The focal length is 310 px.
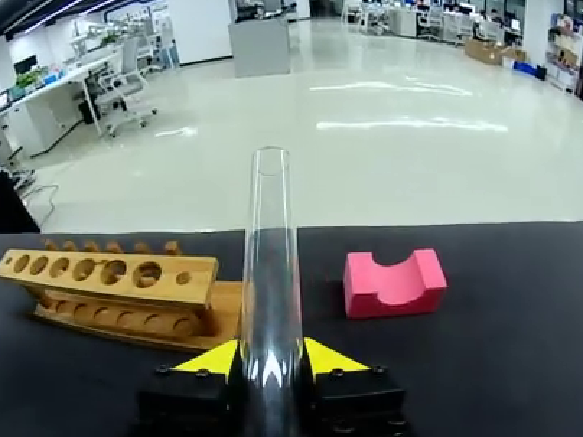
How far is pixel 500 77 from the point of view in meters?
3.57

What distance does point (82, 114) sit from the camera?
9.617 ft

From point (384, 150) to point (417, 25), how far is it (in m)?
4.98

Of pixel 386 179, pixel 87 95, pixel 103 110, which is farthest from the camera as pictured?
pixel 103 110

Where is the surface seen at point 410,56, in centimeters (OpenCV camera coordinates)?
(181.8, -247.0, 392.6)

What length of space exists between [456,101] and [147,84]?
4077mm

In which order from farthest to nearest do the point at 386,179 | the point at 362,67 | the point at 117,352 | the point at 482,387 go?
1. the point at 362,67
2. the point at 386,179
3. the point at 117,352
4. the point at 482,387

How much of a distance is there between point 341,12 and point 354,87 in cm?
384.9

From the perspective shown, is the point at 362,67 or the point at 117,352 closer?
the point at 117,352

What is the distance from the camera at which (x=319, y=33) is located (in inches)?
191.84

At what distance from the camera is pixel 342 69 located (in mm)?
3395

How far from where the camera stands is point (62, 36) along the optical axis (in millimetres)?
3864

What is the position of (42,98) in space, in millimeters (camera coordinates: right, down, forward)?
(-2801, -1418, 2407)

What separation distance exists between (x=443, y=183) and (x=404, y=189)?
0.937 ft

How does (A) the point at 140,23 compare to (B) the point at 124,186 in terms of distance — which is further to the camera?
(A) the point at 140,23

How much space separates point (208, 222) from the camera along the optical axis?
5.067 ft

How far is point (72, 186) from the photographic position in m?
1.94

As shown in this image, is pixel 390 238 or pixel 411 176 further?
pixel 411 176

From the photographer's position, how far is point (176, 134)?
7.838ft

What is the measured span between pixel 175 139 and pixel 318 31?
13.895 feet

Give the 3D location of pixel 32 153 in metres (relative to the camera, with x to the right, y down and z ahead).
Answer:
(-3.036, -0.818, 2.578)

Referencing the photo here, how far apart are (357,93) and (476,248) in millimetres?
2887

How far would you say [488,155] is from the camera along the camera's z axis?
195.8 cm
